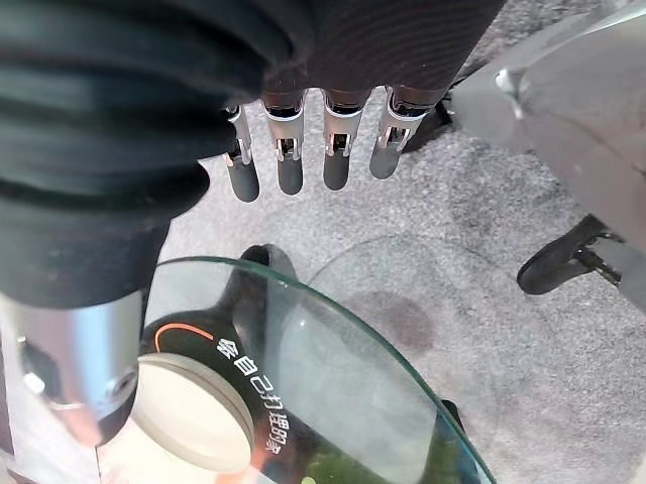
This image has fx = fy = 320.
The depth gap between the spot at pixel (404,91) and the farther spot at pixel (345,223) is 582mm.
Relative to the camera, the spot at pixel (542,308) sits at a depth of 638mm.
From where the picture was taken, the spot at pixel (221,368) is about 386mm away.
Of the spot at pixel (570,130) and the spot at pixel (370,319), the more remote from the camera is the spot at pixel (370,319).
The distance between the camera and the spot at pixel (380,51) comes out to 73mm.
